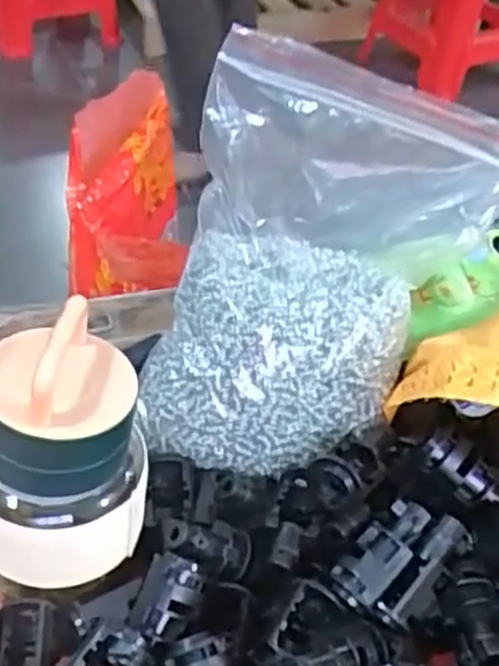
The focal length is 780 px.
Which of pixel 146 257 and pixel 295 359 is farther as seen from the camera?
pixel 146 257

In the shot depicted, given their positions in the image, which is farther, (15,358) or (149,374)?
(149,374)

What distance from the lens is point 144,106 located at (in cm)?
78.0

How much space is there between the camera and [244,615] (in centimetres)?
33.1

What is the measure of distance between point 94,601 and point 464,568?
0.159 meters

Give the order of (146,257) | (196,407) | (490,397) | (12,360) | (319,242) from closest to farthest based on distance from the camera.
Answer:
(12,360) < (490,397) < (196,407) < (319,242) < (146,257)

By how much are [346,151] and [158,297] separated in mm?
139

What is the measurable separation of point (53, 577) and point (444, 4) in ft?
7.379

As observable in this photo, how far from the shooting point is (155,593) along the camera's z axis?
31.7 cm

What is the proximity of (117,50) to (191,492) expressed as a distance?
2.427 metres

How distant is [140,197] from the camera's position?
30.98 inches

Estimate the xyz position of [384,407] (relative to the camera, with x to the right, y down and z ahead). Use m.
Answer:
(0.064, 0.036, 0.381)

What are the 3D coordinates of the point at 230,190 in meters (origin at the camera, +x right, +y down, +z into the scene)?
(-0.010, -0.070, 0.392)

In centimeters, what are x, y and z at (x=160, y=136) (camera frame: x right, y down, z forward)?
(-9.0, -19.6, 79.1)

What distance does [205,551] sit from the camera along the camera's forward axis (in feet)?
1.088

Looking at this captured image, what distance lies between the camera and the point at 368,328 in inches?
14.32

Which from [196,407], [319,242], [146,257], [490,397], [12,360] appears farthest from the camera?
[146,257]

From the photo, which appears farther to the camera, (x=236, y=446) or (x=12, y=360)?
(x=236, y=446)

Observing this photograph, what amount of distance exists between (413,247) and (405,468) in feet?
0.377

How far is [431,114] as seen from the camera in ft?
1.270

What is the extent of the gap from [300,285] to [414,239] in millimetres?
70

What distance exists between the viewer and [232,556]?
33.9 cm

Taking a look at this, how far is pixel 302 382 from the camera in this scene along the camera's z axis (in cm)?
35.6
